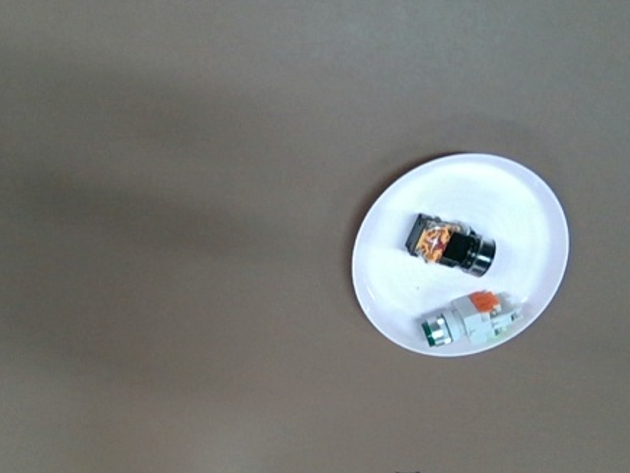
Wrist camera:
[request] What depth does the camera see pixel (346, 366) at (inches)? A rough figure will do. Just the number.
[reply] 21
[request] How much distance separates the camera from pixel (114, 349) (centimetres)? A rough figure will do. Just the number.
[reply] 52
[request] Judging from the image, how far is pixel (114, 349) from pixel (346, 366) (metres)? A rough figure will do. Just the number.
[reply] 0.22
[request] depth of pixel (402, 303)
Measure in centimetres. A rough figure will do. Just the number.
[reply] 51
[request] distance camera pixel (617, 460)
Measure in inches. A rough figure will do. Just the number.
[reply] 23
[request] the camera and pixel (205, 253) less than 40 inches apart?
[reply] yes
